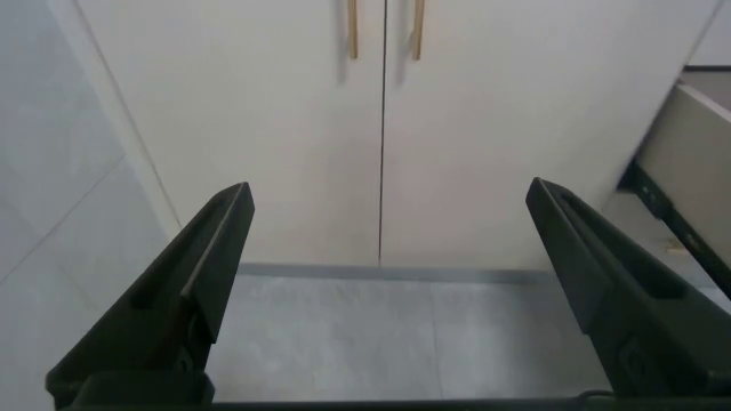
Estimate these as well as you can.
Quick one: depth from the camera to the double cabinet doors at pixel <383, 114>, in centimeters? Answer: 58.8 centimeters.
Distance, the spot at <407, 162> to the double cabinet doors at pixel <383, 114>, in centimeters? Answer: 10.1 centimeters.
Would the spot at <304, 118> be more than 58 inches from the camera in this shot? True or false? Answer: False.
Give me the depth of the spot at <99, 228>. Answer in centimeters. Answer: 58.8 centimeters.
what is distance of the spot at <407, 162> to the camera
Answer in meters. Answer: 0.647 meters.
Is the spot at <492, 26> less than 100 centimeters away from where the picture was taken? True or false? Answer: True.
